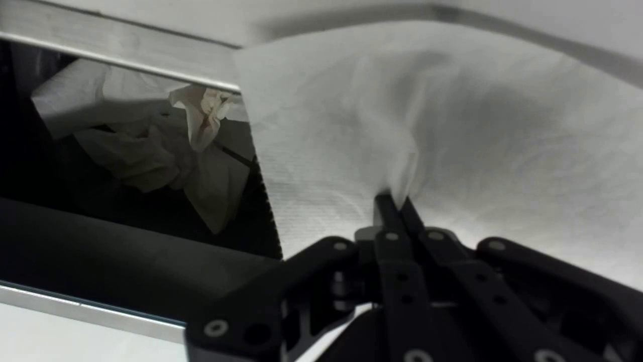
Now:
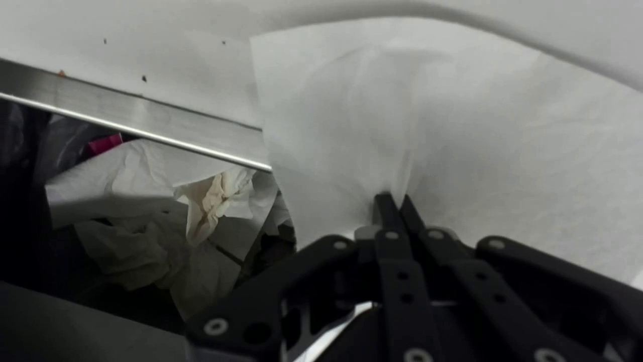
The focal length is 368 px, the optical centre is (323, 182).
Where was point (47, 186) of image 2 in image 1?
[34, 98]
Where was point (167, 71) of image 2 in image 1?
out of view
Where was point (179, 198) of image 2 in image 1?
[175, 104]
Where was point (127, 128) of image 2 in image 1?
[94, 55]
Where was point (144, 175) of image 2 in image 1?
[134, 77]
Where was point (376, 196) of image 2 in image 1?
moved
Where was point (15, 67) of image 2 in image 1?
out of view
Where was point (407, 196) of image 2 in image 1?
moved
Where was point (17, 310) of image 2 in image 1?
[40, 229]
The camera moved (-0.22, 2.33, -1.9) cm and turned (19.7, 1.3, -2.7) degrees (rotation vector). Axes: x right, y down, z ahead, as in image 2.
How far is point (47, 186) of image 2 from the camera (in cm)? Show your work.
Match in image 1: (34, 98)
Lens distortion: small
With the camera's turn undone = (34, 98) rotated by (-19.7, -1.3, 2.7) degrees = (29, 212)
Disparity in y = 212 − 186 = 26 px
Pixels from centre = 212 − 182 = 30 px
Depth = (focal length × move down − pixels from centre × move ahead) / disparity = (368 × 2.33 − 30 × (-1.9)) / 26 = (857.44 − (-57)) / 26 = 914.44 / 26 = 35.2 cm
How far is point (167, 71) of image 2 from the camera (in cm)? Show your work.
Match in image 1: out of view, so can't triangulate
Depth ≈ 17.6 cm
